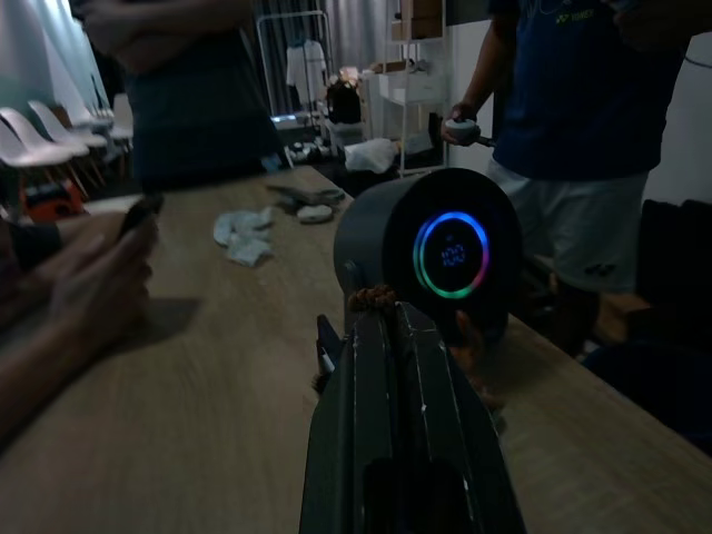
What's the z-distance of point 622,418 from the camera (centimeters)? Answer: Maybe 34.9 centimeters.
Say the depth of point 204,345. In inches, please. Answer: Estimated at 19.4 inches.
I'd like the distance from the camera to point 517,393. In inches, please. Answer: 15.0 inches or so.
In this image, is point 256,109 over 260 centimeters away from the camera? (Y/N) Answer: N
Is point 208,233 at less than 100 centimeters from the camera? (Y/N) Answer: Y
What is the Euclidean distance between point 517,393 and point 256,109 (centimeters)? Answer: Best guess: 92.9 centimeters.
